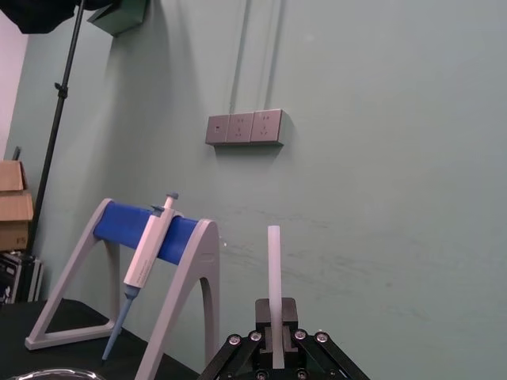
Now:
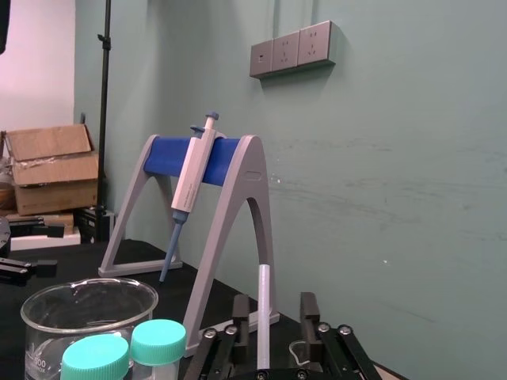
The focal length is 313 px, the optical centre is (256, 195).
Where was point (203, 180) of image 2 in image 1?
[158, 256]
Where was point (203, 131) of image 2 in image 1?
[162, 210]
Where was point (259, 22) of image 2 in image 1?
[217, 96]
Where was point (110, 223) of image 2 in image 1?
[34, 271]
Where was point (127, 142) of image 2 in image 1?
[68, 185]
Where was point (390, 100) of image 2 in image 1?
[329, 184]
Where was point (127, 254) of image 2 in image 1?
[61, 319]
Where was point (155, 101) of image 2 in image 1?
[105, 149]
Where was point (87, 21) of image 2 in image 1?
[39, 57]
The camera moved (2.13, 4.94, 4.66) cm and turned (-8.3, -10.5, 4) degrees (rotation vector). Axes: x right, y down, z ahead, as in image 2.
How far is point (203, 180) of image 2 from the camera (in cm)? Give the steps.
Same point in image 1: (158, 256)
Lens distortion: small
With the camera's turn undone = (158, 256) rotated by (8.3, 10.5, -4) degrees = (222, 213)
Disparity in y = 213 - 180 = 33 px
Pixels from centre = 213 - 195 = 18 px
Depth = (focal length * move down - pixels from centre * move ahead) / disparity = (313 * 4.94 - 18 * 4.66) / 33 = (1546.22 - 83.88) / 33 = 1462.34 / 33 = 44.3 cm
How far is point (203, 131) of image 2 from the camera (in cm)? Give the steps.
Same point in image 1: (162, 210)
Lens distortion: small
With the camera's turn undone = (162, 210) rotated by (8.3, 10.5, -4) degrees = (221, 169)
Disparity in y = 169 - 131 = 38 px
Pixels from centre = 169 - 195 = -26 px
Depth = (focal length * move down - pixels from centre * move ahead) / disparity = (313 * 4.94 - (-26) * 4.66) / 38 = (1546.22 - (-121.16)) / 38 = 1667.38 / 38 = 43.9 cm
